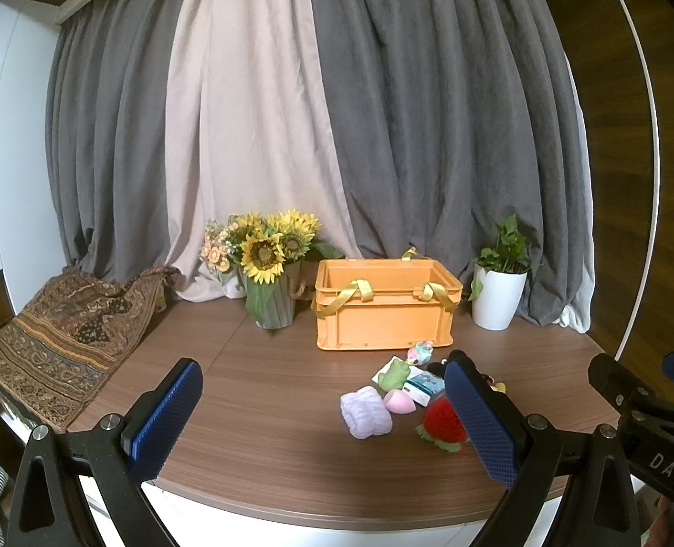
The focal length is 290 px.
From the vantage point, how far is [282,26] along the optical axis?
538 millimetres

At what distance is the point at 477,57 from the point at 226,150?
2.308 feet

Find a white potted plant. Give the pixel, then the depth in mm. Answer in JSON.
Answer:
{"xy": [499, 286], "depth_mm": 595}

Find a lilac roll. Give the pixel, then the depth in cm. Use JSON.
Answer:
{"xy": [365, 413], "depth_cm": 37.3}

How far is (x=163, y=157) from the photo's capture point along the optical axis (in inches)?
27.04

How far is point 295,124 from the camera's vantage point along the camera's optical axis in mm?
635

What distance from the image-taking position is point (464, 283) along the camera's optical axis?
0.789 m

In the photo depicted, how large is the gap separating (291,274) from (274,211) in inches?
7.98

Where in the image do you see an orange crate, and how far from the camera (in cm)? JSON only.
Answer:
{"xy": [387, 308], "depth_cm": 55.7}

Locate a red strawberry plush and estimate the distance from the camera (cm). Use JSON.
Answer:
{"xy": [442, 422], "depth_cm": 34.3}

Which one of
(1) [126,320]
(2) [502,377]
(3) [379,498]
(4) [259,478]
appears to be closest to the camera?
(3) [379,498]

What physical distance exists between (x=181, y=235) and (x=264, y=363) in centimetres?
46.9

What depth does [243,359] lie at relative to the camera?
55.9 centimetres

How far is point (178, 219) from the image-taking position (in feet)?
2.411

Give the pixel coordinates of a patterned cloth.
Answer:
(69, 325)

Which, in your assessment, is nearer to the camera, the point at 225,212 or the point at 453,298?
the point at 453,298

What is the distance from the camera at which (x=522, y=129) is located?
1.777ft

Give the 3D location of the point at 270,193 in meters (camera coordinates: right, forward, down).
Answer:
(-0.167, 0.718, -0.204)

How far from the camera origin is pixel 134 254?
29.53 inches

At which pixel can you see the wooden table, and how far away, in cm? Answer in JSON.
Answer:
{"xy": [256, 410], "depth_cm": 42.5}

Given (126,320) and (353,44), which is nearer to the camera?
(353,44)

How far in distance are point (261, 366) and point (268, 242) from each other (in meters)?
0.240

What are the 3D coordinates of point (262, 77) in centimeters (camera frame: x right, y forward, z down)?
(-17.9, 59.7, -49.2)
